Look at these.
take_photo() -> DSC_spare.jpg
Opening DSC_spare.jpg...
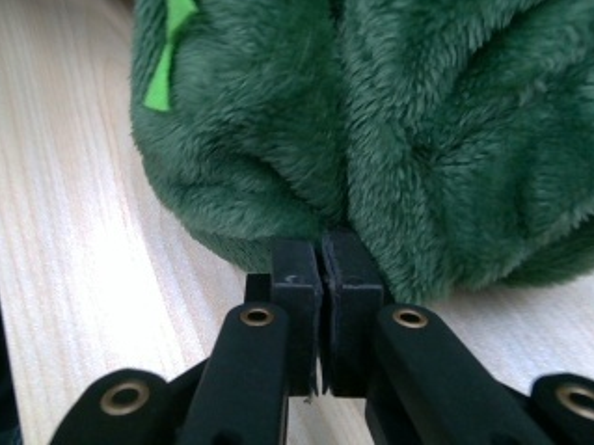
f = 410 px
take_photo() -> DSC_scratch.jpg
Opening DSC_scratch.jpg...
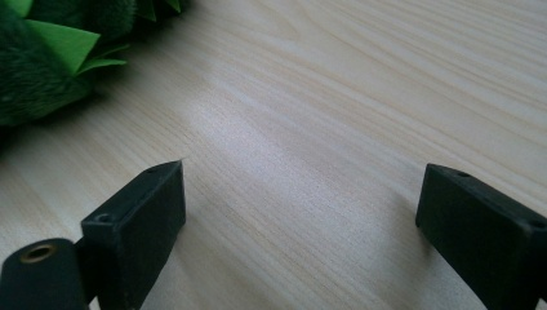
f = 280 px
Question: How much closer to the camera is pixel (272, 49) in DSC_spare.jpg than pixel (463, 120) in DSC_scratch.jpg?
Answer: 3.0 cm

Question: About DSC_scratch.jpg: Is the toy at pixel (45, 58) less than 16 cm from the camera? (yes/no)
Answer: Yes

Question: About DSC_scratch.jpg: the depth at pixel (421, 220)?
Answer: 9.6 cm

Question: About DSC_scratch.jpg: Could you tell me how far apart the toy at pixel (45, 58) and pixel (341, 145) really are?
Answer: 11.8 cm

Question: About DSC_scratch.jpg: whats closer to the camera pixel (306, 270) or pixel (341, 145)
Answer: Pixel (306, 270)

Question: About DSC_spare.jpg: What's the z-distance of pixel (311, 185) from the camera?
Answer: 9.2 cm

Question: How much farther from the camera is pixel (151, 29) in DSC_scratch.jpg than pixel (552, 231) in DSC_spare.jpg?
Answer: 5.2 cm

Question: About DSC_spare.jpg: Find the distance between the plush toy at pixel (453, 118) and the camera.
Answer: 9.8 cm

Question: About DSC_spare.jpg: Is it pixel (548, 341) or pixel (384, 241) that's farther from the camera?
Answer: Pixel (548, 341)

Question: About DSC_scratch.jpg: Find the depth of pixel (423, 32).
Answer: 14.8 cm

